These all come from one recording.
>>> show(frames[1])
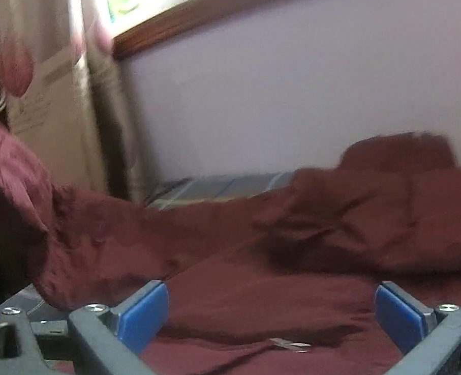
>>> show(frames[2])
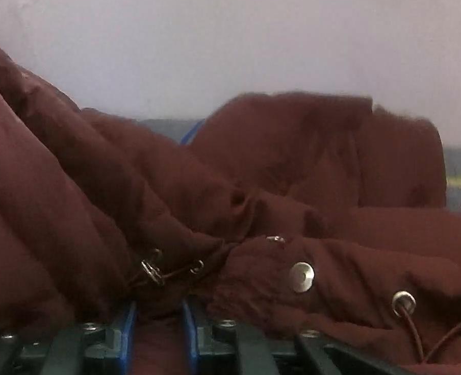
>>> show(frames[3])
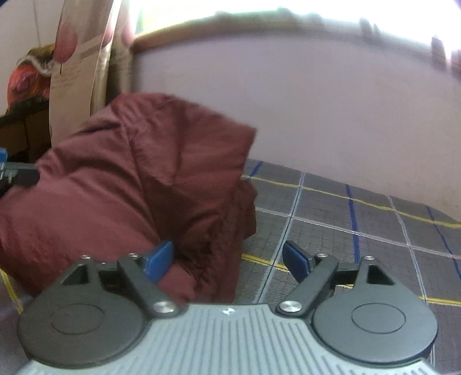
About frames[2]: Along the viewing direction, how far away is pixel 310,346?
8.7 centimeters.
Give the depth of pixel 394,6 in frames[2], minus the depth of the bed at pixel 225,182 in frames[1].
-47.4 centimeters.
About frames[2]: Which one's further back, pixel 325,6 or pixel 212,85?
Pixel 212,85.
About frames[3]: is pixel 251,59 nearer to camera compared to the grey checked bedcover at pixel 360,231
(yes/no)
No.
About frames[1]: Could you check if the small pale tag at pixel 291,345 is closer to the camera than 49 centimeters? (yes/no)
Yes.
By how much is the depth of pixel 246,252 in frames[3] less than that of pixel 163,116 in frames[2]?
24.8 centimeters.
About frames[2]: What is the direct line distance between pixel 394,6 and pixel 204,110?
24.7 centimeters.
